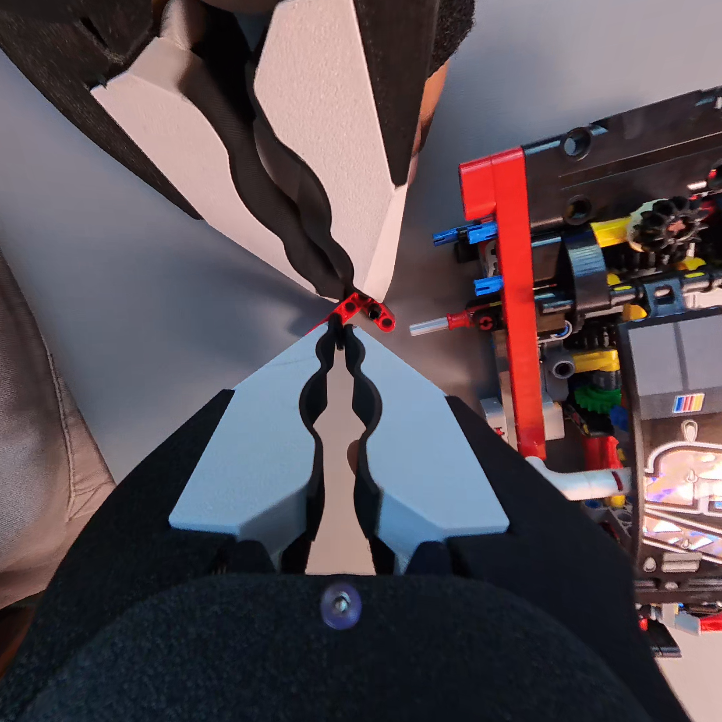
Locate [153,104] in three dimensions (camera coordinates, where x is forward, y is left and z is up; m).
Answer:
(0.079, 0.049, 0.059)

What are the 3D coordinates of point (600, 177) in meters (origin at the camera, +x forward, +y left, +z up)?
(0.095, -0.061, 0.048)

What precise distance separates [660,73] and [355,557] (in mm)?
263

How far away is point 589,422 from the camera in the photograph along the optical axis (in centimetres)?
13.8

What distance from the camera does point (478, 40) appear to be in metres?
0.123

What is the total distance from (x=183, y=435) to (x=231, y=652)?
48 millimetres

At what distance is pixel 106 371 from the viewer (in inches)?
7.52

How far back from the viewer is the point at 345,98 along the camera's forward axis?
2.86 inches

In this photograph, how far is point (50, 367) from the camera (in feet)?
0.634

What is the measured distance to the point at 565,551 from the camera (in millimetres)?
62

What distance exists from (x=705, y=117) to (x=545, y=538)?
104 millimetres

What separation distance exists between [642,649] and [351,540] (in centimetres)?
18.8

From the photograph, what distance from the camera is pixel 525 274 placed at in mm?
106

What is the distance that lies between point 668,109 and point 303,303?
5.15 inches

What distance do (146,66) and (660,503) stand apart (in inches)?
6.70

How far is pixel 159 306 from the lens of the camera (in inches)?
6.80

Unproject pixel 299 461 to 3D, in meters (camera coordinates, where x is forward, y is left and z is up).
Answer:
(0.075, 0.014, -0.022)

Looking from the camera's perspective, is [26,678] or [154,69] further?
[154,69]

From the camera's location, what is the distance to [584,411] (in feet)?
0.467

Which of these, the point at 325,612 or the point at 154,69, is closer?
the point at 325,612
